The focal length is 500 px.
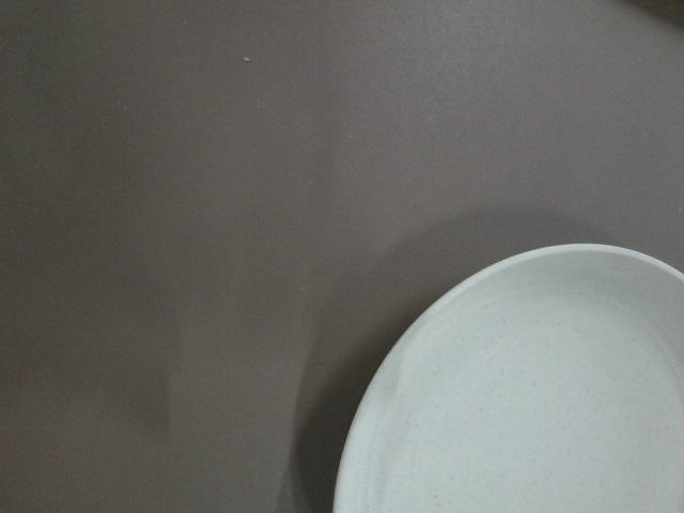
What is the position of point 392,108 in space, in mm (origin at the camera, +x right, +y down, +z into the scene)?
(21, -63, 207)

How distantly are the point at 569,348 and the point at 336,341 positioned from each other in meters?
0.106

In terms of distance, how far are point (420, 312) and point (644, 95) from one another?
153 millimetres

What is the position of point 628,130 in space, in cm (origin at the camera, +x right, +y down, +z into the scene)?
(13.5, -6.1, 23.5)

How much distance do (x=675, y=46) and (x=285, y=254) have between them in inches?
8.51

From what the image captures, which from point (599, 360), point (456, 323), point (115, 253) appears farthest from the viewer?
point (599, 360)

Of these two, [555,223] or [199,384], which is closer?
[199,384]

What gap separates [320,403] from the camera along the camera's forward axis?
0.658 ft

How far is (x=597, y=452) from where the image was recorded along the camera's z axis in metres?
0.226

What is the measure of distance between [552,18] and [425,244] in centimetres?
12.0

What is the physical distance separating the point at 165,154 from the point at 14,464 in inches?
4.84

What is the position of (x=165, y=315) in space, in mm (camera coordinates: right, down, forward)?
(-67, 21, 187)

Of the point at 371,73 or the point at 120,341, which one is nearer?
the point at 120,341

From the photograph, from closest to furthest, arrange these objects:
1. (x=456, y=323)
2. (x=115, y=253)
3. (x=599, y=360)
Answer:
(x=115, y=253), (x=456, y=323), (x=599, y=360)

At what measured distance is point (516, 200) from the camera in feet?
0.725

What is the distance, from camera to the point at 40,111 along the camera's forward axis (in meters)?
0.176

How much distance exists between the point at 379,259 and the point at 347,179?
0.036 metres

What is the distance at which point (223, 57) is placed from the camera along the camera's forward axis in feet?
0.628

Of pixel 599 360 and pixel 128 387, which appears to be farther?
pixel 599 360

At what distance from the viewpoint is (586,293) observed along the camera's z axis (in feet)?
0.714

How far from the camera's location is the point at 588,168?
0.229m

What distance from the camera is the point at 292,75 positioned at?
0.198 metres

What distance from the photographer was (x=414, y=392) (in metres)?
0.202
